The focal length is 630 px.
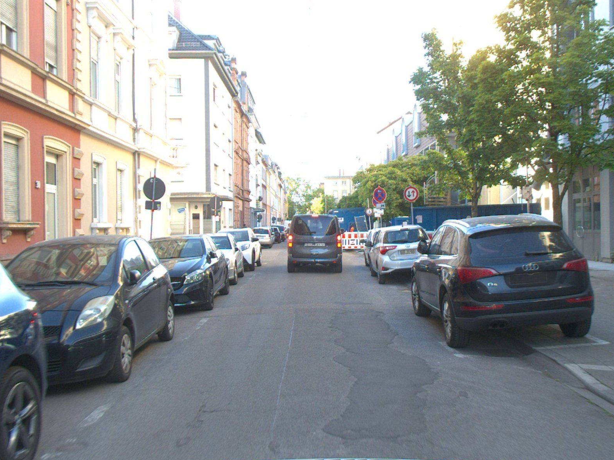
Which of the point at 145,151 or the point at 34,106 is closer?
the point at 34,106

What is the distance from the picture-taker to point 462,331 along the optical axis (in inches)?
321

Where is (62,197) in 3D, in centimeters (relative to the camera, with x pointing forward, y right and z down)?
(1688, -650, -83)

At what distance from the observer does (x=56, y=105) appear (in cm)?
1609

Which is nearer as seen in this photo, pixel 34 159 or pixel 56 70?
pixel 34 159

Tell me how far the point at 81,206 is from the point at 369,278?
8491 mm

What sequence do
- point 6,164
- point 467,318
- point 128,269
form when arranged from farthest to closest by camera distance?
point 6,164 → point 467,318 → point 128,269

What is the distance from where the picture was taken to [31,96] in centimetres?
1448

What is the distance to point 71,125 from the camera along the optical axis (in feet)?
55.9

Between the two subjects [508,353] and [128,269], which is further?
[508,353]

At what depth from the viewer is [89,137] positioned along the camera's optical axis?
61.1 feet

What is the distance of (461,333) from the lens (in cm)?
816

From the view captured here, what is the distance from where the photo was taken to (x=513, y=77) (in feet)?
47.7

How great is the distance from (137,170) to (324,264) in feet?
26.0

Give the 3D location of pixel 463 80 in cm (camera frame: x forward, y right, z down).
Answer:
(1710, 429, -391)

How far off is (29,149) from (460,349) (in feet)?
35.9

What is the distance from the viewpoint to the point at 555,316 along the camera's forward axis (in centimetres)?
763

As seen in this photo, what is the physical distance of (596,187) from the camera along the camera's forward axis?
22.6 m

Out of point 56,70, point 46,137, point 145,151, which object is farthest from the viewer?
point 145,151

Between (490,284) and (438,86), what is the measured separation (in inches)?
648

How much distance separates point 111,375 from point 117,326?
1.64ft

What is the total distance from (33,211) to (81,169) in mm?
3448

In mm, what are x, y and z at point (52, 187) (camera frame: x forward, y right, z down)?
(16442, -6592, -1051)
